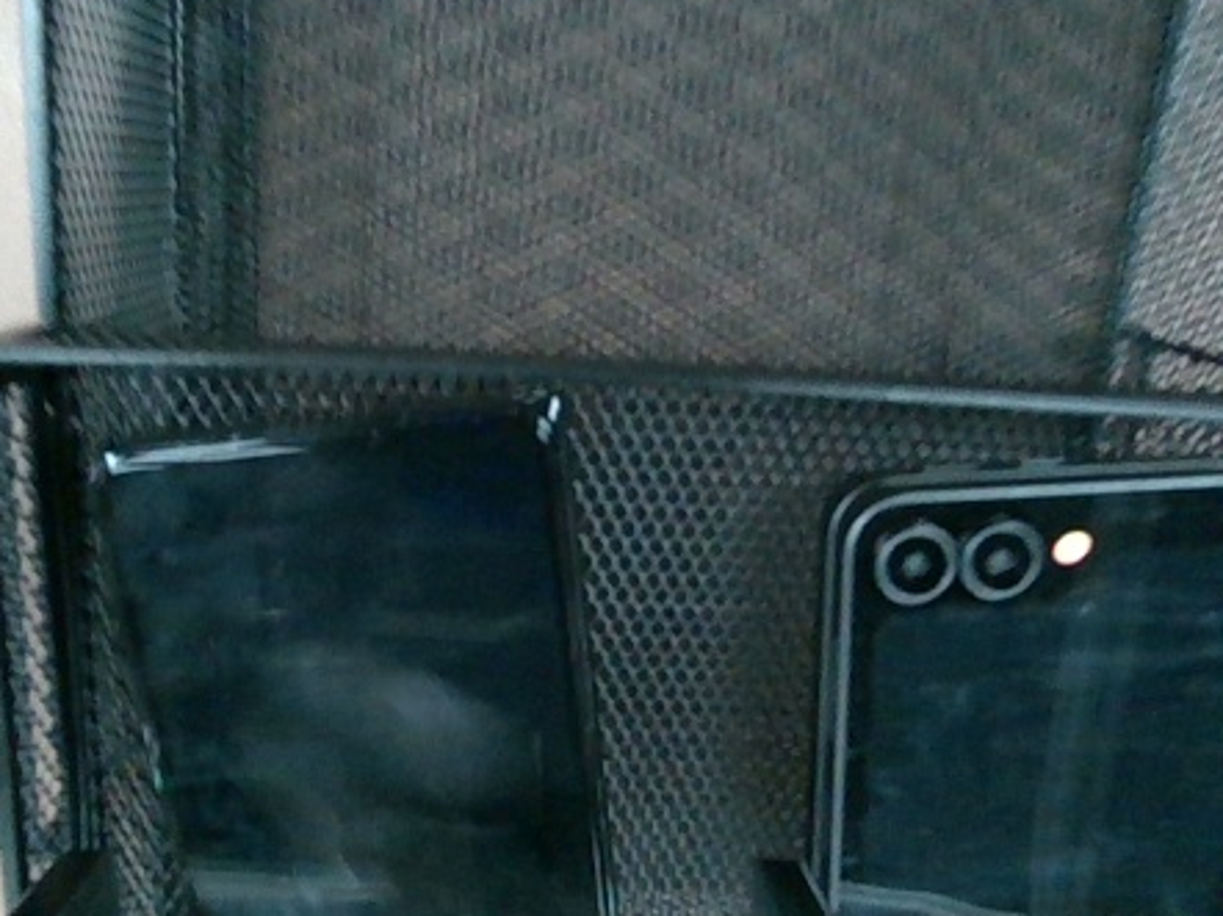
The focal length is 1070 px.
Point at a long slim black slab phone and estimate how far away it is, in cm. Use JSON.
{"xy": [372, 767], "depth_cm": 17.4}
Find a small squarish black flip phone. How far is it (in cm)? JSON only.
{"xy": [1055, 723], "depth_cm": 17.8}
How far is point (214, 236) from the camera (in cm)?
25.5
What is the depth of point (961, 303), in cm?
29.5
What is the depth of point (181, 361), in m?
0.148
